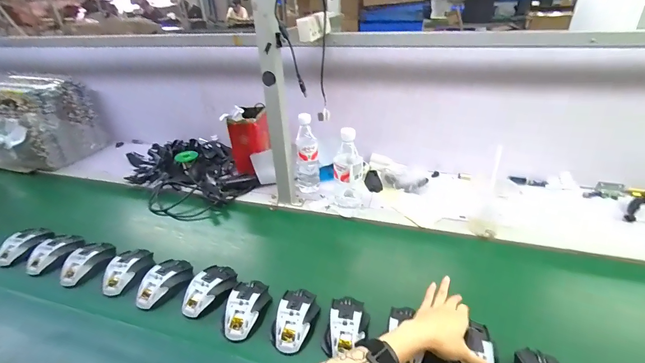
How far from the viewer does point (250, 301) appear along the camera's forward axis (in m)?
0.57

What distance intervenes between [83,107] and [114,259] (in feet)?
2.48

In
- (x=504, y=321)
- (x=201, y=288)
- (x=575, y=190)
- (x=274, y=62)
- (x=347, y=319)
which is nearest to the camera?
(x=347, y=319)

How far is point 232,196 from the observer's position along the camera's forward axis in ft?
2.97

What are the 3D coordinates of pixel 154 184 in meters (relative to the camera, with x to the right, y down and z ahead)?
(-0.534, 0.009, 1.011)

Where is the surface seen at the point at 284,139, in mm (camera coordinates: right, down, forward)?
(-92, -102, 770)

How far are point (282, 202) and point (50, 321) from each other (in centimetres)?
52.8

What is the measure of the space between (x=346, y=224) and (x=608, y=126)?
3.173 ft

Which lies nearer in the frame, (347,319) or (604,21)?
(347,319)

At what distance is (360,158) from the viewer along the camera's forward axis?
0.76m

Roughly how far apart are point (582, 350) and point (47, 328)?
1.06m

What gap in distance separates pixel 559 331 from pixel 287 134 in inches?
30.03

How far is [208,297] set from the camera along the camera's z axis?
1.950 feet

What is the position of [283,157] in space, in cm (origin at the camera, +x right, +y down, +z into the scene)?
(-9.7, -6.0, 79.9)

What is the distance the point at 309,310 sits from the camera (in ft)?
1.83

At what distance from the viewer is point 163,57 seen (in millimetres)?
1267

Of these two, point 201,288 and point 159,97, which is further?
point 159,97

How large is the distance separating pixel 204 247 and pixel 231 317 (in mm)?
254

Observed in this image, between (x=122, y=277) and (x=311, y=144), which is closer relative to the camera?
(x=122, y=277)

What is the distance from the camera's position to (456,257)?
870mm

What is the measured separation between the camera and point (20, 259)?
28.44 inches

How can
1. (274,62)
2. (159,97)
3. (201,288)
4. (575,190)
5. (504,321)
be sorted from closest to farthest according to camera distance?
(201,288)
(274,62)
(504,321)
(575,190)
(159,97)

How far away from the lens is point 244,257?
74.7cm
